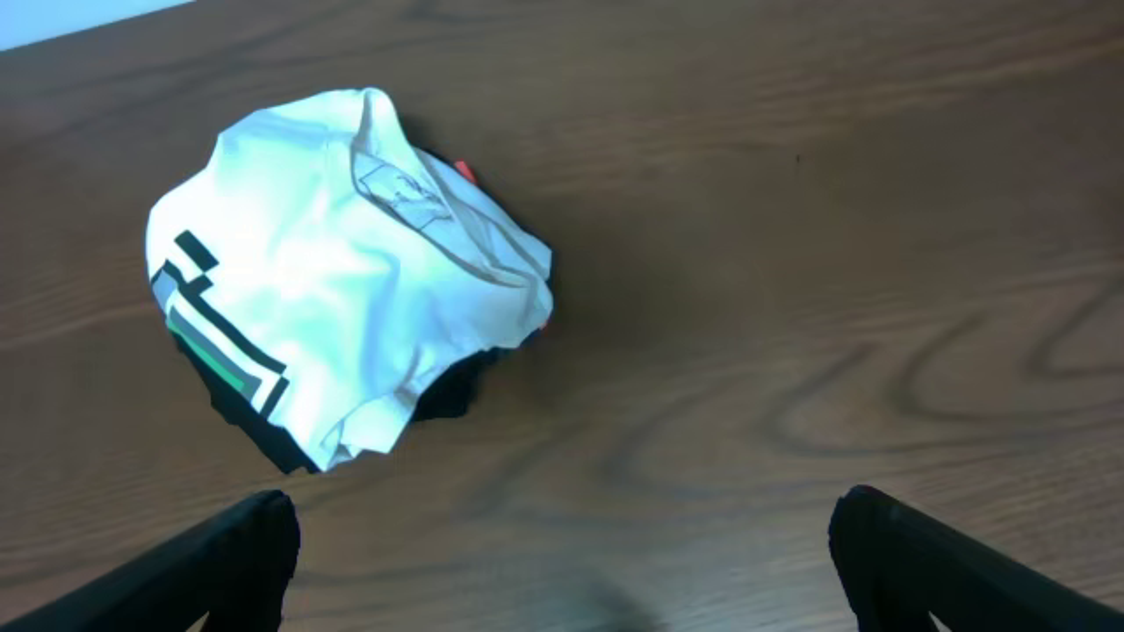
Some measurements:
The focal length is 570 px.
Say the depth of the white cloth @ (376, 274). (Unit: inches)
roughly 12.6 in
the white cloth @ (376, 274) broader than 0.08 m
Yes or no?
yes
